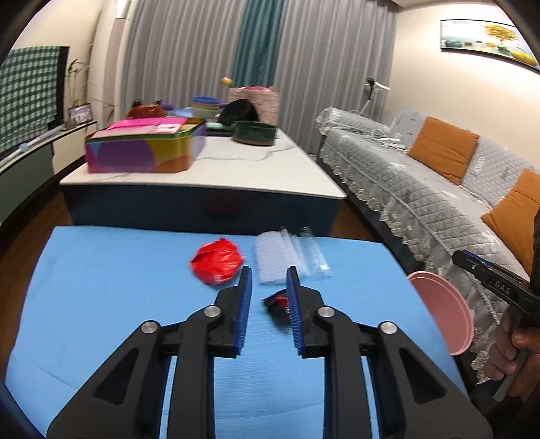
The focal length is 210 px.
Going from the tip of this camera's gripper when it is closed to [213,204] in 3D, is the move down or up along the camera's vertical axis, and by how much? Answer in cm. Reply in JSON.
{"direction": "up", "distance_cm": 6.1}

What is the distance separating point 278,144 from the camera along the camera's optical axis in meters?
0.64

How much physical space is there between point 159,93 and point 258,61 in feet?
3.36

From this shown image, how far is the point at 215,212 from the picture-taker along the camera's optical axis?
34.4 centimetres

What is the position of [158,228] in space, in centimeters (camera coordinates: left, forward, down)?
(20.8, 34.6, 1.6)

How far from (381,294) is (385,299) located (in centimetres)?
1.1

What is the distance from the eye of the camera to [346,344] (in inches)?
2.24

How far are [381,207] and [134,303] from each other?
1.03 meters

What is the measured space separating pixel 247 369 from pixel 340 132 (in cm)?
158.3

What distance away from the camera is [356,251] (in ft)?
1.30

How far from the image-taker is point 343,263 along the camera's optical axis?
14.22 inches

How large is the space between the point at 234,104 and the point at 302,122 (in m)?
1.54

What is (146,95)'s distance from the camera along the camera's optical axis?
5.060ft

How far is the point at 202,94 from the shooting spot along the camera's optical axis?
1684 mm

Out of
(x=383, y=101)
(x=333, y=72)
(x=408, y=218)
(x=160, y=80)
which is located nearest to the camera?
(x=408, y=218)

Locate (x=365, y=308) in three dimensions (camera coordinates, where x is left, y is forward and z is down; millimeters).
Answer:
(-147, 278, 137)

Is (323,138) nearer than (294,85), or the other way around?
(323,138)

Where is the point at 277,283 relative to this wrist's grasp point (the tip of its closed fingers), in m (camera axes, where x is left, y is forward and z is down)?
(-0.011, 0.171, 0.060)

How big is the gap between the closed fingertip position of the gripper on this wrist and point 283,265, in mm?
183

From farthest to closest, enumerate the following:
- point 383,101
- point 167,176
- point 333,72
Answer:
point 383,101 → point 333,72 → point 167,176

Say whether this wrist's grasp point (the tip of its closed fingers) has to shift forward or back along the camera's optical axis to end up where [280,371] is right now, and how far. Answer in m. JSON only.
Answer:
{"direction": "forward", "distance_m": 0.059}

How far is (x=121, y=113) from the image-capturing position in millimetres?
1463

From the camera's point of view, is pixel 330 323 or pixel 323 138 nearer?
pixel 330 323

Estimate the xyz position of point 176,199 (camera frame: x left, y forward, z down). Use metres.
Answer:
(0.157, 0.321, -0.034)

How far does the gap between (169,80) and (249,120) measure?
163.2 cm

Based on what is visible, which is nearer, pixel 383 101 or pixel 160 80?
pixel 160 80

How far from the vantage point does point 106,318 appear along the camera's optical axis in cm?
18.6
